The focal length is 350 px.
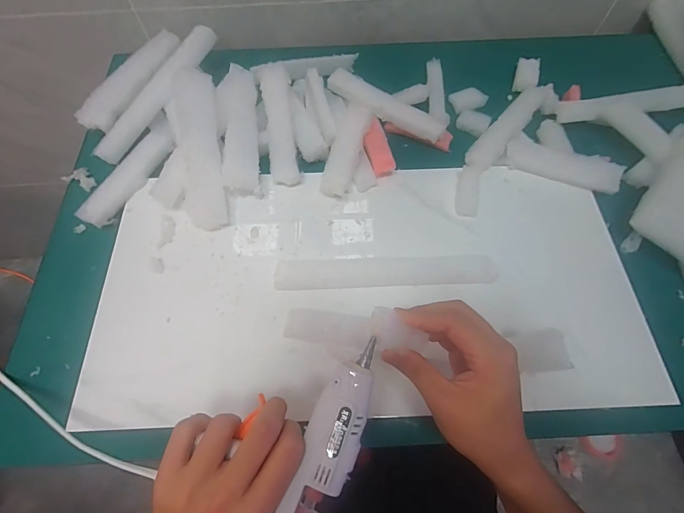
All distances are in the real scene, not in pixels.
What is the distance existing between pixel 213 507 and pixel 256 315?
19.6 cm

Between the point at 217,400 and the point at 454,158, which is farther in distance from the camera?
the point at 454,158

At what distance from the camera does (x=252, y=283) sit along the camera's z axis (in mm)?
397

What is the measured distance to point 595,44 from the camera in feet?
1.900

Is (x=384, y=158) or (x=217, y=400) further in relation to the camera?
(x=384, y=158)

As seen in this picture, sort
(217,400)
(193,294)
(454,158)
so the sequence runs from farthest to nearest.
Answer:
(454,158), (193,294), (217,400)

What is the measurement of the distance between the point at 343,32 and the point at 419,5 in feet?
0.443

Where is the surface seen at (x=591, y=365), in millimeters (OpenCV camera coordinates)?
(259, 114, 360)

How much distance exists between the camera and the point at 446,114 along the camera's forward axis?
489 mm

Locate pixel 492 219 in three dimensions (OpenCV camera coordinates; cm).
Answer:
(18.6, -4.6, 42.8)

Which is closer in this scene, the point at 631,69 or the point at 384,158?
the point at 384,158

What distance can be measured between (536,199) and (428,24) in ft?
1.249

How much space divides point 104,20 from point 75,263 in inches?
16.24

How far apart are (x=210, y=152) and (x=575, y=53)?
584 millimetres

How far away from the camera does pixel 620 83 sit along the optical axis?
19.80 inches

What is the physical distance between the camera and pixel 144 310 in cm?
38.1

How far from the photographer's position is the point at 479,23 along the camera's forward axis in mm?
596

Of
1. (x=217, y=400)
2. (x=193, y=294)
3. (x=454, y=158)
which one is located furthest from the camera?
(x=454, y=158)

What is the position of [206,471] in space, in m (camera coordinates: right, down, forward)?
(-0.085, 0.135, 0.217)

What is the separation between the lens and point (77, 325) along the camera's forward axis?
0.387 meters

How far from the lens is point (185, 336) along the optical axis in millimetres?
373

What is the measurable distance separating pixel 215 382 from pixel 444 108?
465 millimetres

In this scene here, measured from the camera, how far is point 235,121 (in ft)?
1.459
